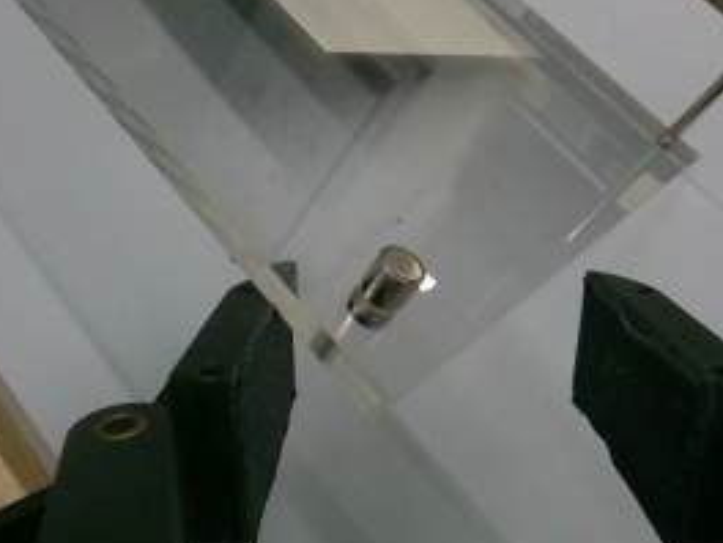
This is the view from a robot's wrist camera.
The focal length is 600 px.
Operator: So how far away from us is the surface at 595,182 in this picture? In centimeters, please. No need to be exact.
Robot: 22 cm.
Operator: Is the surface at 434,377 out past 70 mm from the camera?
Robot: Yes.
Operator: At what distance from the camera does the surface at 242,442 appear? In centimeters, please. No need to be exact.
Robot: 7 cm.
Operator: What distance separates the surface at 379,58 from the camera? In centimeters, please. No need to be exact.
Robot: 22 cm.
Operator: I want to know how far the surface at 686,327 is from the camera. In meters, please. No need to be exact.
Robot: 0.08 m.
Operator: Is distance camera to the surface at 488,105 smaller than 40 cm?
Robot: Yes.
